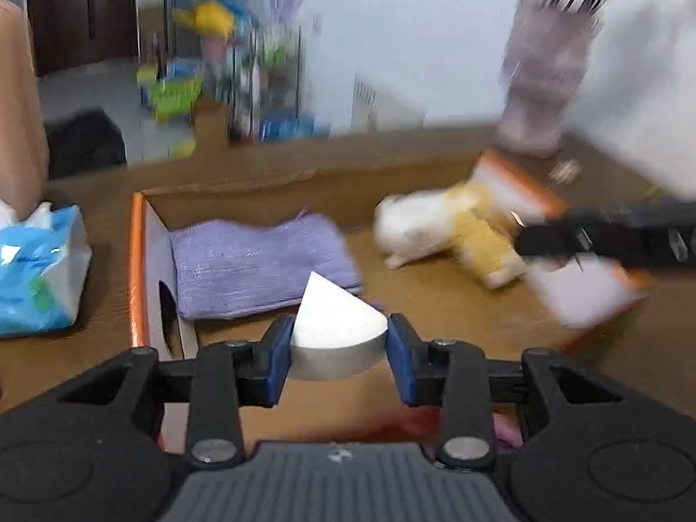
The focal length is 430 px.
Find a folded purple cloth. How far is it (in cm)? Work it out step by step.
Pixel: (257, 266)
Endpoints: (175, 275), (351, 255)
Apparent size = √((351 - 175)² + (275 - 255)²) = 177 px
Actual size ≈ 13.7 cm
Depth = focal length · actual size / apparent size = 430 · 13.7 / 177 = 33.3 cm
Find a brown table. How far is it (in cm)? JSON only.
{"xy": [690, 352], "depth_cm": 28.8}
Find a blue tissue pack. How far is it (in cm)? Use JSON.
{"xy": [10, 276], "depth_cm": 24.4}
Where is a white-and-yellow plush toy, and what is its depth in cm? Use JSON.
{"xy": [448, 237], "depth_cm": 36.4}
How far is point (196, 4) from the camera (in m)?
2.32
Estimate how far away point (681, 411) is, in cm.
23.8
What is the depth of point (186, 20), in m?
2.37
